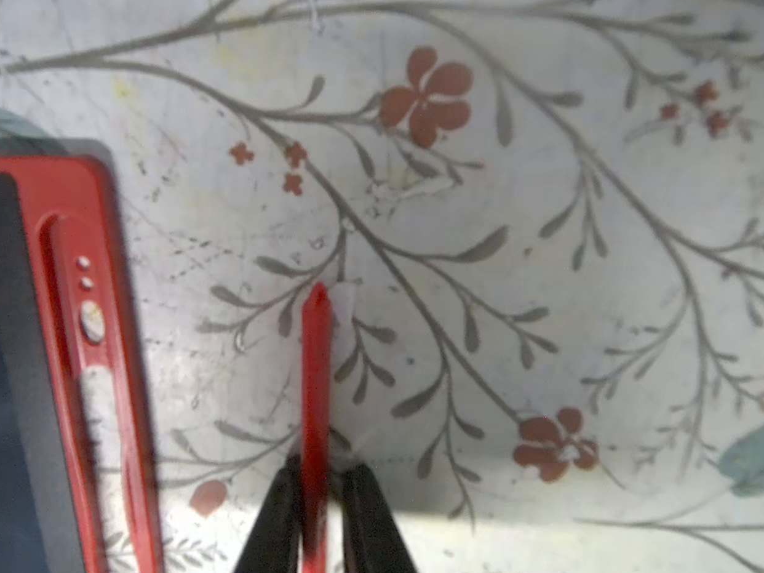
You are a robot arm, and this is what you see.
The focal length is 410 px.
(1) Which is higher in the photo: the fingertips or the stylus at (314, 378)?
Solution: the stylus at (314, 378)
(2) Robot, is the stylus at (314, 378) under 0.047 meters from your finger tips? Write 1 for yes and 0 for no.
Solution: 1
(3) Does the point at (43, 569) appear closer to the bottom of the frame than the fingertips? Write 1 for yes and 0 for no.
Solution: 1
